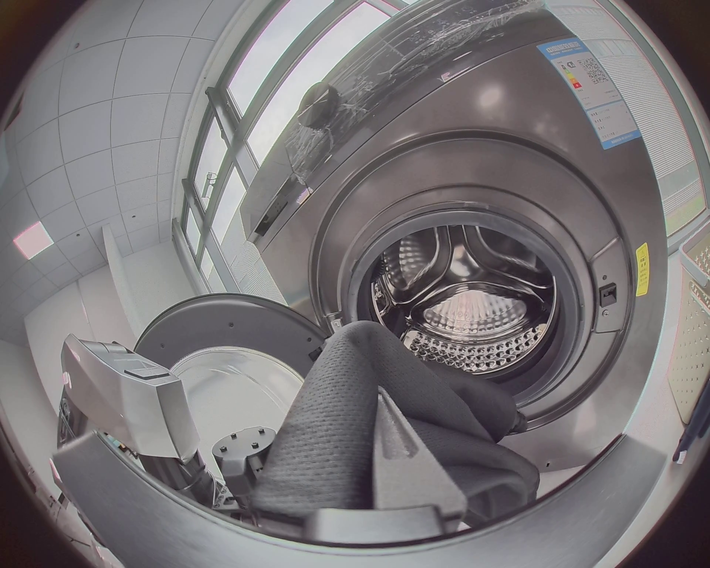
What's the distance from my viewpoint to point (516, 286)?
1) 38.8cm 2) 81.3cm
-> 1)
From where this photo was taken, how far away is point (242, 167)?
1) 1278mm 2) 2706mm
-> 1)
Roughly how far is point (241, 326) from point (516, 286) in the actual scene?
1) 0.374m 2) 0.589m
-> 2)
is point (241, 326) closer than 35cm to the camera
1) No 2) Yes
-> 2)
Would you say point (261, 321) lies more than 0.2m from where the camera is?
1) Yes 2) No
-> 1)
